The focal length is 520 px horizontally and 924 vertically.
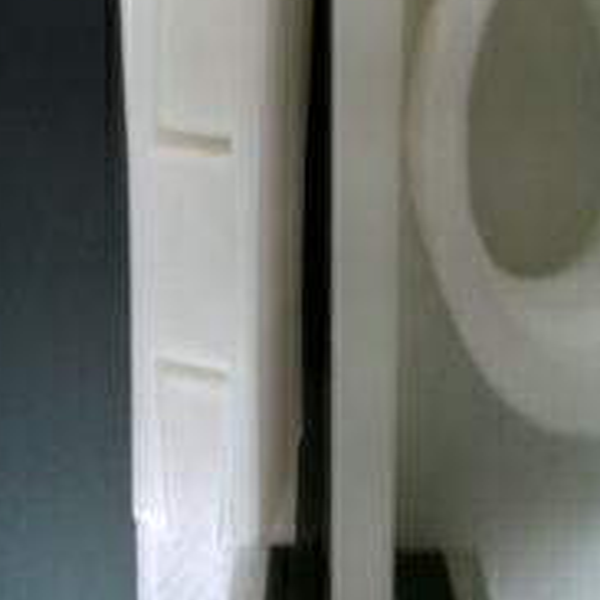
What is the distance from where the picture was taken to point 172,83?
0.075m

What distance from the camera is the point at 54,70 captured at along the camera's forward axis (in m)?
0.111

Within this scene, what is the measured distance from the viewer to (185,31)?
0.074 metres

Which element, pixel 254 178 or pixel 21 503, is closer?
pixel 254 178

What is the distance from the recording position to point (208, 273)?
77 millimetres

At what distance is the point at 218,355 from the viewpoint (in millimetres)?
79

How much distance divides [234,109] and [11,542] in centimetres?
9.6

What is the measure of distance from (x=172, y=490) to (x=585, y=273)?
0.220 feet

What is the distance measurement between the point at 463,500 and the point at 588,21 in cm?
4.6

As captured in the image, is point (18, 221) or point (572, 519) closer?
point (572, 519)

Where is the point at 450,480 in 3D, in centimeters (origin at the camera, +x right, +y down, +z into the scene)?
(2.5, 1.7, 8.4)

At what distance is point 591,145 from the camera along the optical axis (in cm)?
7.8

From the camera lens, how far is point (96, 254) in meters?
0.114

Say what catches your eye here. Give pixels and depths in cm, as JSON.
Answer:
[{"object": "round corner socket", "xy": [555, 178], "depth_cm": 7.9}]

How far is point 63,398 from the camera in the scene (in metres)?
0.121

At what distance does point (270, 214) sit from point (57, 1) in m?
0.062

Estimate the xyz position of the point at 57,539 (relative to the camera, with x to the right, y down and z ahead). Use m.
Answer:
(-0.058, 0.032, 0.126)
